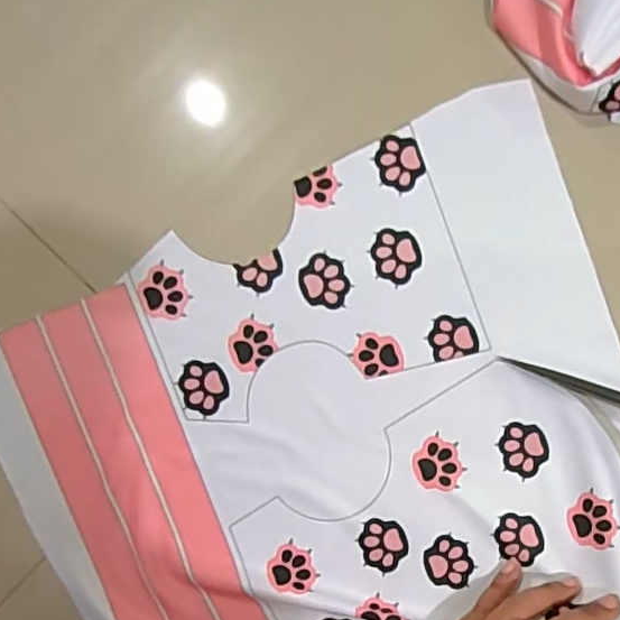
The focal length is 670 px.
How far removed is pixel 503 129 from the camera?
464 mm

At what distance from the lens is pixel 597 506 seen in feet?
1.343

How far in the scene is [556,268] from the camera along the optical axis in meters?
0.447

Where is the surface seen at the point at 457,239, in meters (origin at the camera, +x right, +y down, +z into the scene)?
(0.101, -0.046, 0.459)

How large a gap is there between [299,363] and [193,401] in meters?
0.077

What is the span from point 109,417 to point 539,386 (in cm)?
29.7

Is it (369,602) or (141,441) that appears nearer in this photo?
(369,602)

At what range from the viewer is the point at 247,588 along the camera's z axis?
1.449 ft

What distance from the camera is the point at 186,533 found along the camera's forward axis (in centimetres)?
45.8

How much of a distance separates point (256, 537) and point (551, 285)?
266 millimetres

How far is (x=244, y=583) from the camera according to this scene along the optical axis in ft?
1.448

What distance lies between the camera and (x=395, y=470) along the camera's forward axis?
44.4cm

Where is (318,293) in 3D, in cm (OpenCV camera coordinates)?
(0.7, -0.9, 46.9)

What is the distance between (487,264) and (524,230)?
3.3 cm

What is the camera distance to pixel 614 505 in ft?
1.332

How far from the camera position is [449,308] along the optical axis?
1.491ft

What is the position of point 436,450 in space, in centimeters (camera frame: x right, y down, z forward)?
(8.6, 9.6, 44.1)

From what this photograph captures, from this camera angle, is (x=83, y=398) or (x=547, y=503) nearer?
(x=547, y=503)

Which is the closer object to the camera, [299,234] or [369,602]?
[369,602]

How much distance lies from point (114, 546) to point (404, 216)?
0.302 metres

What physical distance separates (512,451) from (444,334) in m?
0.093
